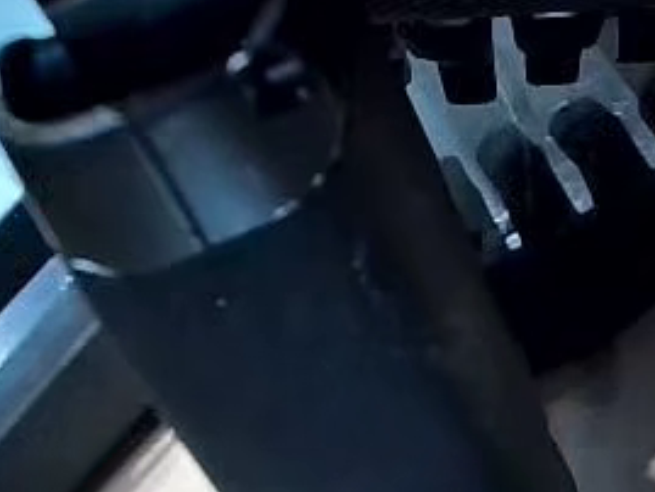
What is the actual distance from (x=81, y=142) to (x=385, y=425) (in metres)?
0.030

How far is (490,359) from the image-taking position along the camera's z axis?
0.197ft

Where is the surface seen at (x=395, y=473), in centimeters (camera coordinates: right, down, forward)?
(0.6, 1.9, 6.1)

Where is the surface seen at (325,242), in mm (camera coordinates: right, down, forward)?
(0, 0, 52)

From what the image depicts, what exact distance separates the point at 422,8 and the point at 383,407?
0.041m

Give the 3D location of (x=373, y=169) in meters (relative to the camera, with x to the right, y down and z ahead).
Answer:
(0.003, -0.005, 0.053)

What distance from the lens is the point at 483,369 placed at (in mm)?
59

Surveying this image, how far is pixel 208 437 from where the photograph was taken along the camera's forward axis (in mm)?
63

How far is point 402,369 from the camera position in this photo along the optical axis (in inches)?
2.23

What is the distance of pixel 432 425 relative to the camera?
59 millimetres

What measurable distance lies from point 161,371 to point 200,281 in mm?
10

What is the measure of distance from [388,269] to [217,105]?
1.6 centimetres

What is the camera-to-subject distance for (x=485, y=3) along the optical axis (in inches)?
2.86

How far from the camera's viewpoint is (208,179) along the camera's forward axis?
0.051m

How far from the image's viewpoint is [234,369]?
5.8cm

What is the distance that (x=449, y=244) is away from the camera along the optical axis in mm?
58

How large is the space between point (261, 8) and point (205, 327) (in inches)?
0.89
